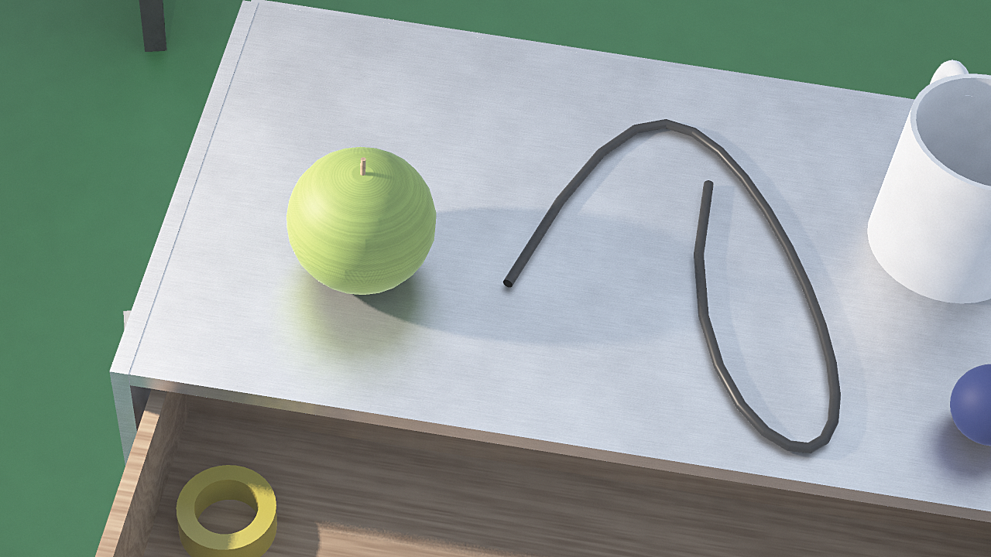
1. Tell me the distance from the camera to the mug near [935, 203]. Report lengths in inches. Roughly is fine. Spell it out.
Thirty-three inches.
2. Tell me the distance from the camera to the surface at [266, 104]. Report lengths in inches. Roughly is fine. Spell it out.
Thirty-seven inches.
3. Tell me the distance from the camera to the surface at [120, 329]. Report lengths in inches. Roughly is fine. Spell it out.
Ninety-one inches.
